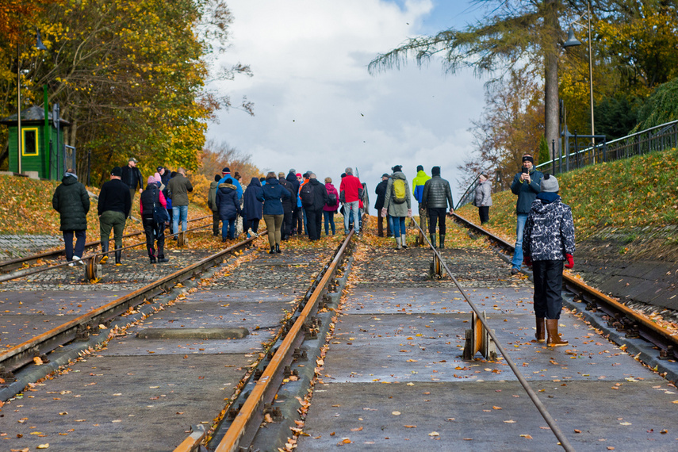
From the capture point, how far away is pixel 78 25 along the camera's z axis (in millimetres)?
33656

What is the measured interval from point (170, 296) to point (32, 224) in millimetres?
12704

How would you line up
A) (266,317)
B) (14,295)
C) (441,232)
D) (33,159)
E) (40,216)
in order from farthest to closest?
(33,159)
(40,216)
(441,232)
(14,295)
(266,317)

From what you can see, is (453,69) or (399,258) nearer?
(399,258)

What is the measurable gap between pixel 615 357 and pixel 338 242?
47.3ft

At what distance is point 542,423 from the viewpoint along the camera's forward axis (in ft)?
17.9

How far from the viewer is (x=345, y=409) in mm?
5879

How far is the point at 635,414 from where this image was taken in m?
5.66

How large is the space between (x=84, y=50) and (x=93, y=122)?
163 inches

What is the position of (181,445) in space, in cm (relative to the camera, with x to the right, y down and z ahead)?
(-87, 121, 428)

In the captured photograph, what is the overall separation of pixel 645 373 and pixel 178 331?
502 centimetres

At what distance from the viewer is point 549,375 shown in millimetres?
6926

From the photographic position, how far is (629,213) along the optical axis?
16.1 m

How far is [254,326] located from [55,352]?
2453 millimetres

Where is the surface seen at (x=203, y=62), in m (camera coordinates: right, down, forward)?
(-7.32, -8.84, 41.72)

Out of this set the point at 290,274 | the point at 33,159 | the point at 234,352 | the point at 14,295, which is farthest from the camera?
the point at 33,159

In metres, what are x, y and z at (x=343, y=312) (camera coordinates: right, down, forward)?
(0.07, 1.19, 10.70)

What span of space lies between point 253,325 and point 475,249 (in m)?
10.8

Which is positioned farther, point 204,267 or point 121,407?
point 204,267

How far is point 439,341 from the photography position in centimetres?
853

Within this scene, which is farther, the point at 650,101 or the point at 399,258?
the point at 650,101

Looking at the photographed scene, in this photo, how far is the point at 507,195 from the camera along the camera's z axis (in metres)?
35.6

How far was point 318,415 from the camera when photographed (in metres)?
5.76
